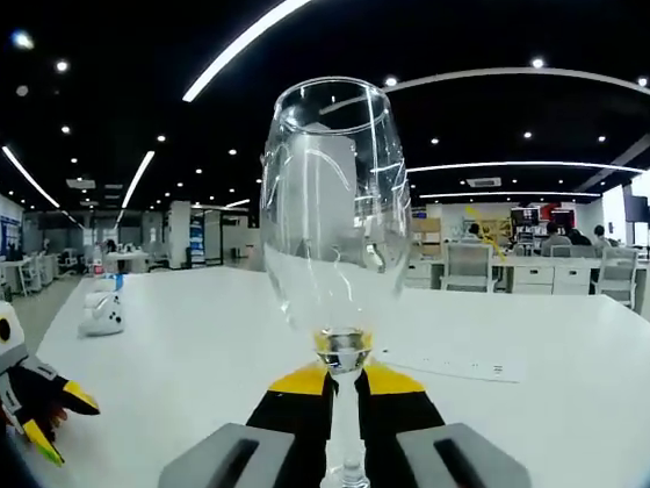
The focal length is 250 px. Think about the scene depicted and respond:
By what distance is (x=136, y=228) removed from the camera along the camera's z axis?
16.475 ft

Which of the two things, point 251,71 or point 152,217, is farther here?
point 152,217

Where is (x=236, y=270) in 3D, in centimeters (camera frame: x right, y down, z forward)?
(-58.5, 16.9, 154.0)

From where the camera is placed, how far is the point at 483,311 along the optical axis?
21.22 inches

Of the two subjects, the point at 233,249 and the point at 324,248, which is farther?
the point at 233,249

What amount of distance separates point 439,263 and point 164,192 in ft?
20.208

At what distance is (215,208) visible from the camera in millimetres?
5061

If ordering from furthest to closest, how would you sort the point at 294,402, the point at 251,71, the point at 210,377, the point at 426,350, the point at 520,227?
the point at 520,227
the point at 251,71
the point at 426,350
the point at 210,377
the point at 294,402

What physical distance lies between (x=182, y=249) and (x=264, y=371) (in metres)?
5.885

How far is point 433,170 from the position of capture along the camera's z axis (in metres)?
4.505

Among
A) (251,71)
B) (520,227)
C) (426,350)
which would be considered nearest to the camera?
(426,350)

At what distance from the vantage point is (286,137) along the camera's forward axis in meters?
0.074

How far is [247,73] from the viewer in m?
2.170

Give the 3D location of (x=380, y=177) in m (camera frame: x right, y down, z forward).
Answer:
(0.016, -0.020, 0.071)

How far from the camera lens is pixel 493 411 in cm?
18.1

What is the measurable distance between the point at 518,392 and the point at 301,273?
33.5 cm

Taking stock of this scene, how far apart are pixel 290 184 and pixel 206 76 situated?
2.670 meters

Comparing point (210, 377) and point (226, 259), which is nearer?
point (210, 377)

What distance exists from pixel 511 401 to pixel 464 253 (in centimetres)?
182.9

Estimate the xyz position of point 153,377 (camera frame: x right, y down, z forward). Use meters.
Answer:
(-0.264, 0.197, 0.265)

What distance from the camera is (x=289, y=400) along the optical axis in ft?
0.231

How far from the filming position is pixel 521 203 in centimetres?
387.9

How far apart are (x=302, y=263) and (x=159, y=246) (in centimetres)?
659.5
